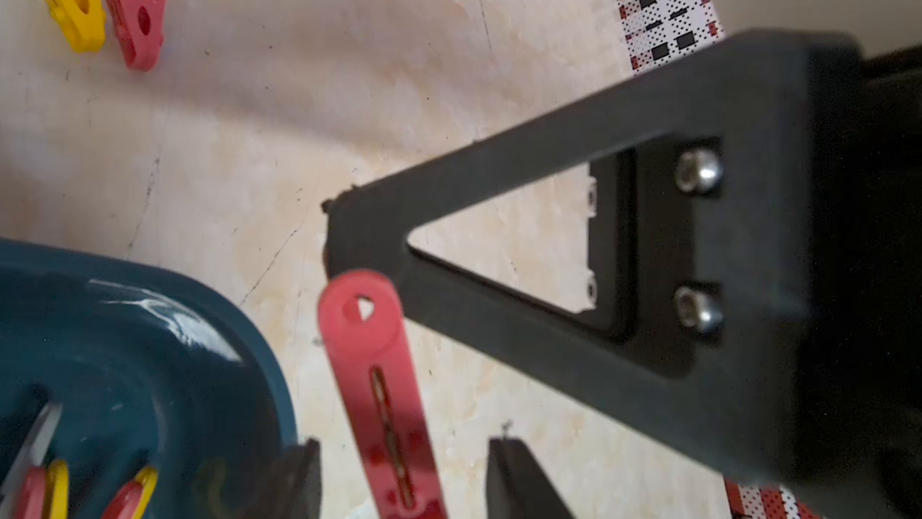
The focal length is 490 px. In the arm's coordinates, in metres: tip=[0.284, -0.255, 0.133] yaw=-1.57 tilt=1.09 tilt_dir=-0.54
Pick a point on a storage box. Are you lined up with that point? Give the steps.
Storage box: pixel (187, 286)
Going straight down, the gripper lands at: (184, 442)
Offset right in the image ≈ -0.026 m
Offset up in the image ≈ 0.037 m
Image right, in the arm's axes = (cos(yaw), sin(yaw)) = (cos(-1.57), sin(-1.57)) = (0.001, -1.000)
Image up, in the arm's axes = (-sin(yaw), cos(yaw)) = (1.000, 0.001)
Move = offset right · image right + offset up · image up = -0.026 · (0.001, -1.000) + 0.037 · (1.000, 0.001) = (0.037, 0.026) m
New position = tip + move = (0.284, -0.255) + (0.037, 0.026) = (0.321, -0.229) m
Distance to move = √(0.037² + 0.026²) = 0.045 m
Lined up (within 0.02 m)? 0.045 ≥ 0.02, so no
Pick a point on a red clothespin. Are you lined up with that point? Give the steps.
Red clothespin: pixel (379, 408)
Going straight down, the gripper lands at: (184, 442)
Offset right in the image ≈ -0.019 m (as if seen from straight overhead; perspective puts the point's pixel right of the landing spot)
Offset up in the image ≈ 0.010 m
Image right, in the arm's axes = (cos(yaw), sin(yaw)) = (cos(-1.57), sin(-1.57)) = (0.001, -1.000)
Image up, in the arm's axes = (-sin(yaw), cos(yaw)) = (1.000, 0.001)
Move = offset right · image right + offset up · image up = -0.019 · (0.001, -1.000) + 0.010 · (1.000, 0.001) = (0.010, 0.019) m
New position = tip + move = (0.284, -0.255) + (0.010, 0.019) = (0.294, -0.236) m
Distance to move = √(0.010² + 0.019²) = 0.021 m
Lined up (within 0.02 m)? 0.021 ≥ 0.02, so no
